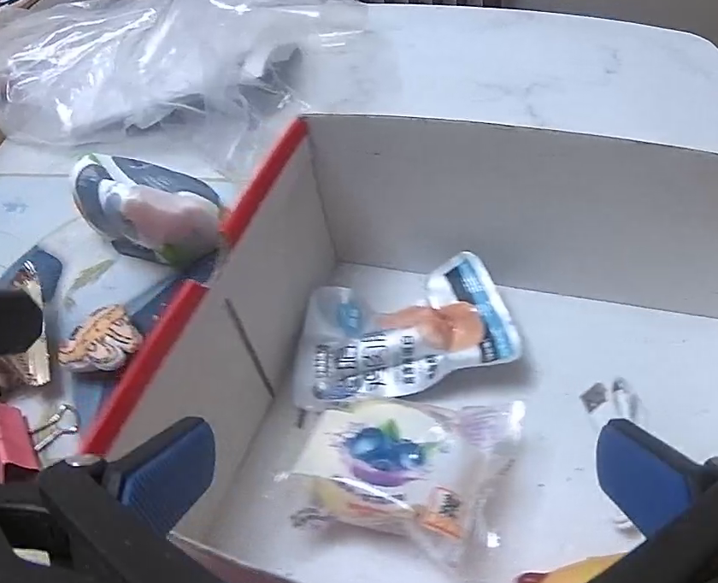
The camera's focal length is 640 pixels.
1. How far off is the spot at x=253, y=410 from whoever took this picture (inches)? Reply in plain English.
Seen from the camera, the spot at x=253, y=410 lies at a depth of 12 in.
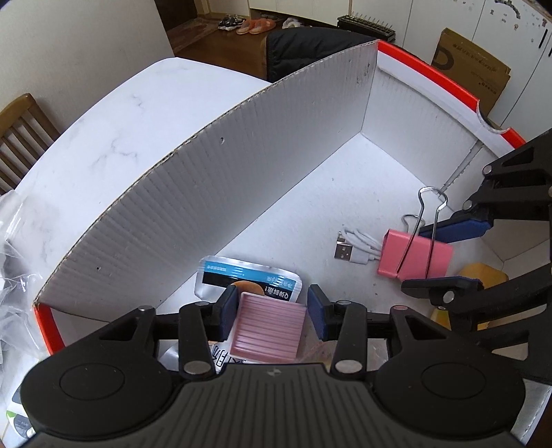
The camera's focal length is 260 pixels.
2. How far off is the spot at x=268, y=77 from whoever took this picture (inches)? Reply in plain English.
Seen from the camera, the spot at x=268, y=77 lies at a depth of 15 in.
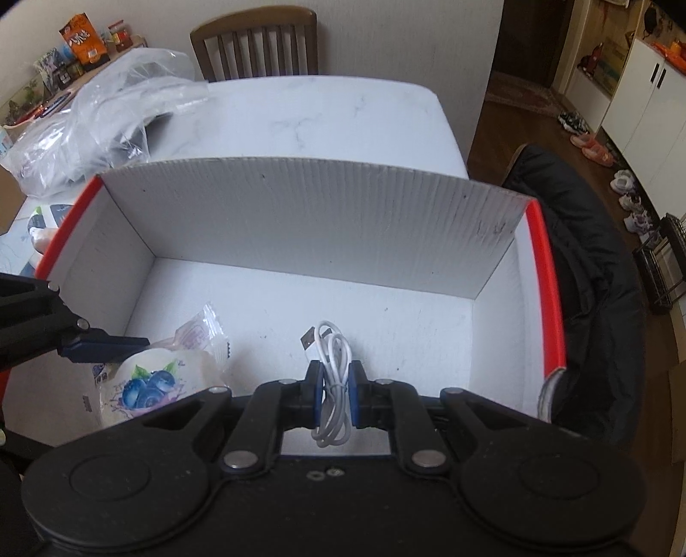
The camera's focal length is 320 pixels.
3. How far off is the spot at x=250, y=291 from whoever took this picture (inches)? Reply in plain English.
Seen from the camera, the spot at x=250, y=291 lies at a depth of 9 in.
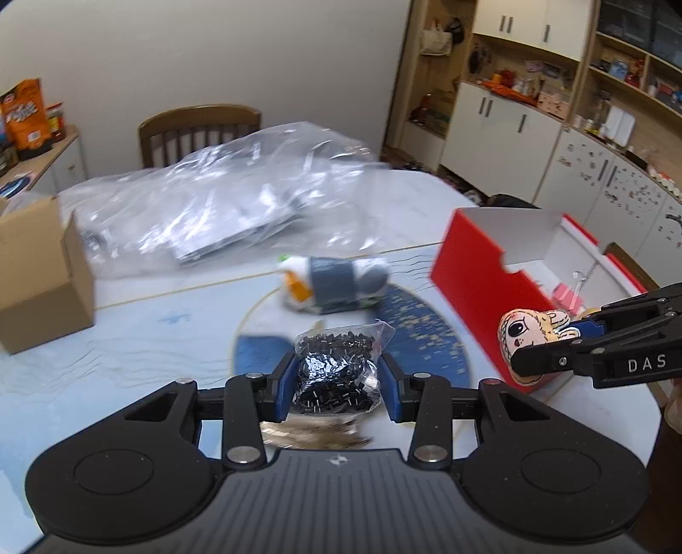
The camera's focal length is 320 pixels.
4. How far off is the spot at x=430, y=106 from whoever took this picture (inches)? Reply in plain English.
Seen from the camera, the spot at x=430, y=106 lies at a depth of 100 in.
